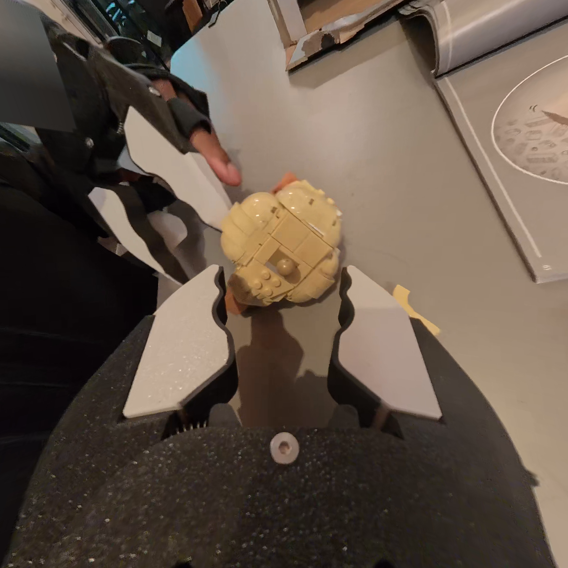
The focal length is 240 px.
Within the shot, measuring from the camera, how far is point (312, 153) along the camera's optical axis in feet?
0.779

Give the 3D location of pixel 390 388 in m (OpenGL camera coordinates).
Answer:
(0.029, -0.029, -0.066)

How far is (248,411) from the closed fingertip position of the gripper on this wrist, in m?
0.107

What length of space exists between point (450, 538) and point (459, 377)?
4.1 cm

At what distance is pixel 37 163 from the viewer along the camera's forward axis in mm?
258

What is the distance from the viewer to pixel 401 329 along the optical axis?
0.085 metres

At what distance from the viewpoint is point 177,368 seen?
70 millimetres

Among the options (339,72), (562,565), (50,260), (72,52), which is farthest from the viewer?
(339,72)

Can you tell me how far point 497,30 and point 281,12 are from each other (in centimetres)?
25.6

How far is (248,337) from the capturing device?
192mm

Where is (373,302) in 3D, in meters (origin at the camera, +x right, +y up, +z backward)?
(0.037, -0.008, -0.098)

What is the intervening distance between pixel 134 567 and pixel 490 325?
16.4 cm

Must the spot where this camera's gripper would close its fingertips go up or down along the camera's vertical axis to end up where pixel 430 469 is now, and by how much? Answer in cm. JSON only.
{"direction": "down", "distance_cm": 4.6}

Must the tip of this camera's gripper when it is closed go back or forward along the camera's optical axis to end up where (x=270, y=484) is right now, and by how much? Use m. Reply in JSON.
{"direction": "back", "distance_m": 0.099}

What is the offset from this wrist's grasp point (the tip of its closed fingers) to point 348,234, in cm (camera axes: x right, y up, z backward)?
(5.1, 2.9, -4.3)

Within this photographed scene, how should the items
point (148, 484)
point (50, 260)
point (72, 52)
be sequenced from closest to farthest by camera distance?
point (148, 484) → point (72, 52) → point (50, 260)

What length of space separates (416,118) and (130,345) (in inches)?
10.06

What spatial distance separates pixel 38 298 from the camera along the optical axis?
193mm

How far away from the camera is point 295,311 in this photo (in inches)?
7.17

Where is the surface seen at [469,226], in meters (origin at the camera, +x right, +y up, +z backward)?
(0.118, 0.036, -0.151)

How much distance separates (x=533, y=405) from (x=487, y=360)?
0.93 inches

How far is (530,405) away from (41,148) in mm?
477

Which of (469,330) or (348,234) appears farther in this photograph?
(348,234)

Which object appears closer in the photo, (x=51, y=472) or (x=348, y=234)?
(x=51, y=472)

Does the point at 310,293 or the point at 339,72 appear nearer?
the point at 310,293

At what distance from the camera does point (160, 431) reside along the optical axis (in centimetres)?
5.5

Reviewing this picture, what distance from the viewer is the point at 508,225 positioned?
14.0 cm
